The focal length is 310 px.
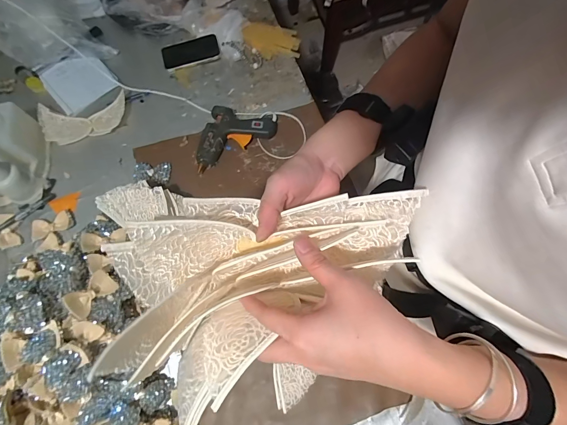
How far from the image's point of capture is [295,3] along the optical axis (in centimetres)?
175.0

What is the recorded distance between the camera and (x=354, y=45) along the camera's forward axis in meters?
1.778

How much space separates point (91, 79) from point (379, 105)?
32.71 inches

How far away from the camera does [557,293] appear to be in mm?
212

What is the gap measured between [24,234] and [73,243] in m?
0.149

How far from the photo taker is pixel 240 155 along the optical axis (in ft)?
2.481

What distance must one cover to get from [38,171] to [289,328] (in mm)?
797

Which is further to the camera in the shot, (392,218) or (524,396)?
(392,218)

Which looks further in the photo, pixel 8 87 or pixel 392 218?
pixel 8 87

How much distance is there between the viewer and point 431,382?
215 millimetres

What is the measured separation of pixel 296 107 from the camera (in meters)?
0.805

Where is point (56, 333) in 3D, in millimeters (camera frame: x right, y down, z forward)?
(-382, 204, 515)

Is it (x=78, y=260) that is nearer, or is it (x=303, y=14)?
(x=78, y=260)

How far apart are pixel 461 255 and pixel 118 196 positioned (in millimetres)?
620

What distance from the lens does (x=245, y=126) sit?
74.6 centimetres

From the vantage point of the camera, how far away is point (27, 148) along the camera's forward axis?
700 millimetres

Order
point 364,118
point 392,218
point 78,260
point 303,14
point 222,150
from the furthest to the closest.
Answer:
1. point 303,14
2. point 222,150
3. point 78,260
4. point 364,118
5. point 392,218

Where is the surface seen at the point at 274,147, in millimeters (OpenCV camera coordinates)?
(-24, -160, 763)

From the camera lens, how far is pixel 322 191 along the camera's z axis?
0.330m

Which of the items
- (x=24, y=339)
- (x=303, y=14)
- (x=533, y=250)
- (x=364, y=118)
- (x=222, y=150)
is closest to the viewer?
(x=533, y=250)

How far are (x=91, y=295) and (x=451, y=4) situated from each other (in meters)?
0.668

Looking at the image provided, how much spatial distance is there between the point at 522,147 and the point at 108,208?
0.674 meters

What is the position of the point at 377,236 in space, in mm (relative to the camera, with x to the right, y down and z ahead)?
(93, 24, 312)
